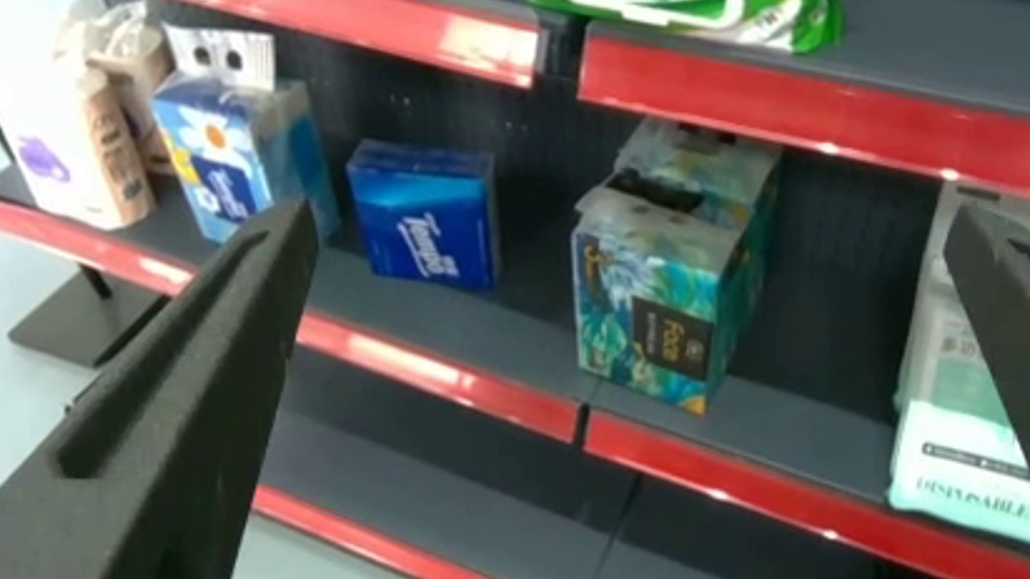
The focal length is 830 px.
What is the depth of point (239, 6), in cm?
59.4
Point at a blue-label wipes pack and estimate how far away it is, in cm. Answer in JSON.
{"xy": [422, 189], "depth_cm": 80.0}
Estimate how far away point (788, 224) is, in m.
0.908
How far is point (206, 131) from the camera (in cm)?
80.7
